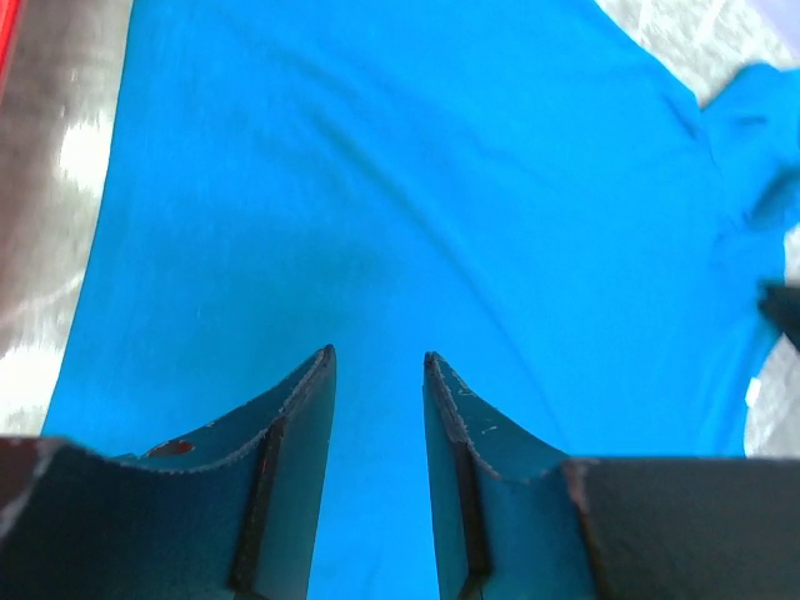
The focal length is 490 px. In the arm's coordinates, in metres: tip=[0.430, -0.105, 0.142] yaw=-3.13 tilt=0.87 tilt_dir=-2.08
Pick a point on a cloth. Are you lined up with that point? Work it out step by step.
Cloth: pixel (484, 184)
Where the gripper would land, going straight down: (267, 303)
Error right in the image ≈ 0.135 m
Error up in the image ≈ 0.067 m
Image right, in the arm's axes = (cos(yaw), sin(yaw)) = (cos(-3.13), sin(-3.13)) = (-1.000, -0.012)
Image up, in the arm's axes = (-sin(yaw), cos(yaw)) = (0.012, -1.000)
Move = error right · image right + error up · image up = 0.135 · (-1.000, -0.012) + 0.067 · (0.012, -1.000) = (-0.134, -0.069) m
New position = tip + move = (0.430, -0.105) + (-0.134, -0.069) = (0.296, -0.174) m
Distance to move = √((-0.134)² + (-0.069)²) = 0.151 m
Lined up (within 0.02 m)? 0.151 ≥ 0.02, so no
